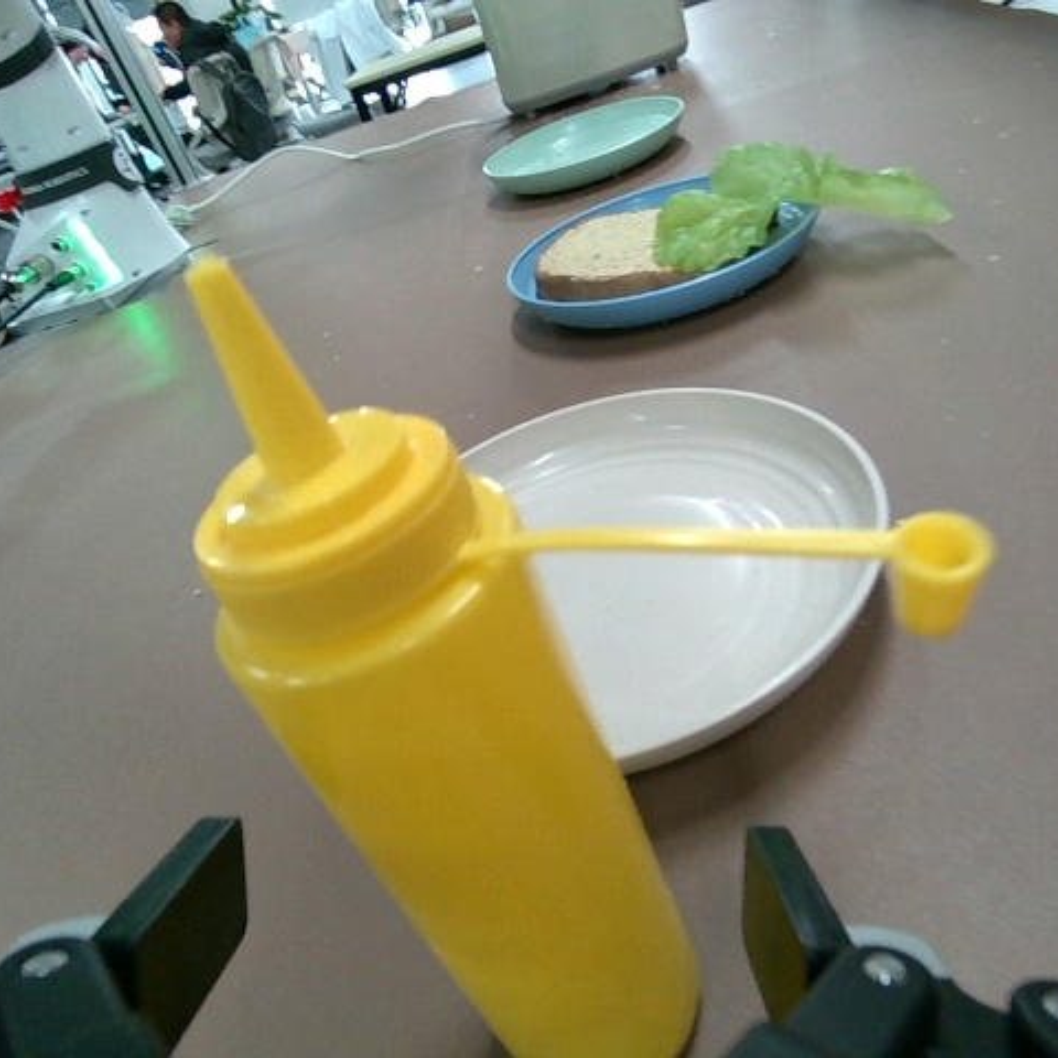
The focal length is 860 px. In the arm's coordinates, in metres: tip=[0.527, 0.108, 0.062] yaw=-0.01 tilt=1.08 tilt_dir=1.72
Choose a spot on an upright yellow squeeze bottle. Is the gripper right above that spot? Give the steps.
Upright yellow squeeze bottle: at (444, 728)
Spot straight below the gripper: (502, 842)
Gap right in the image ≈ 0.013 m, after correcting for the viewing angle (in raw pixels, the point is left of the landing spot)
Gap up in the image ≈ -0.021 m, after correcting for the viewing angle (in raw pixels, the point is above the landing spot)
Image right, in the arm's axes = (cos(yaw), sin(yaw)) = (cos(-0.01), sin(-0.01)) = (1.000, -0.010)
Image up, in the arm's axes = (-sin(yaw), cos(yaw)) = (0.010, 1.000)
Move = gap right × image right + gap up × image up = 0.013 × (1.000, -0.010) + (-0.021) × (0.010, 1.000) = (0.013, -0.021) m
Target = tip + move = (0.527, 0.108) + (0.013, -0.021) = (0.540, 0.087) m
Length of the move = √(0.013² + (-0.021)²) = 0.025 m
Lined up (within 0.02 m)? 0.025 ≥ 0.02, so no
